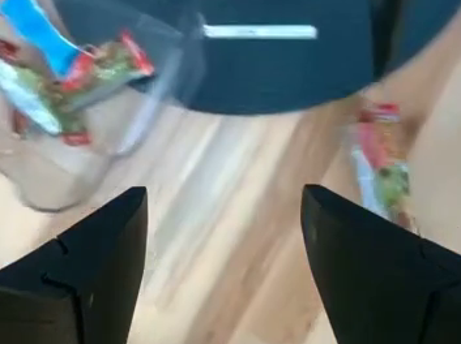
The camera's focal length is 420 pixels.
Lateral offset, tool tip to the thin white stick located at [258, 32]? 45 mm right
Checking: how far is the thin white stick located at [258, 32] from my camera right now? About 342 mm
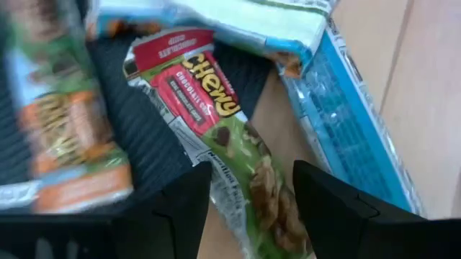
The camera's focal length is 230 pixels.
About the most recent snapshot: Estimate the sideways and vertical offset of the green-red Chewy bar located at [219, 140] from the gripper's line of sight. 15 mm left, 19 mm up
